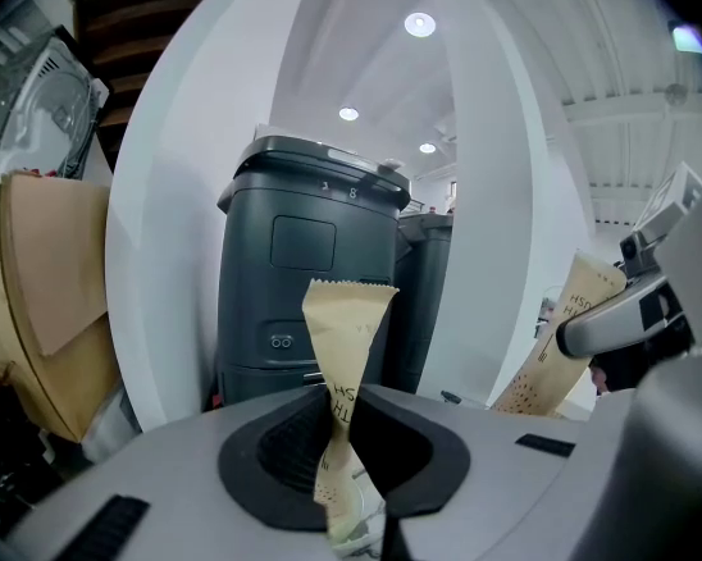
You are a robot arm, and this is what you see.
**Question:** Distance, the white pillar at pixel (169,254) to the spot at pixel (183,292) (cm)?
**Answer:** 14.8

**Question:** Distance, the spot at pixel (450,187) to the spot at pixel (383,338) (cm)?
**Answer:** 786.6

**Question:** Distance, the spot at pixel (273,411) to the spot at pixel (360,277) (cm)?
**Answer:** 48.2

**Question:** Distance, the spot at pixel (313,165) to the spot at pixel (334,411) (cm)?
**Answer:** 47.7

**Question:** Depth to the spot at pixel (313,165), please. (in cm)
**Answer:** 41.3

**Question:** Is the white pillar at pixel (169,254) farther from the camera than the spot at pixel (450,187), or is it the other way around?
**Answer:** spot at pixel (450,187)

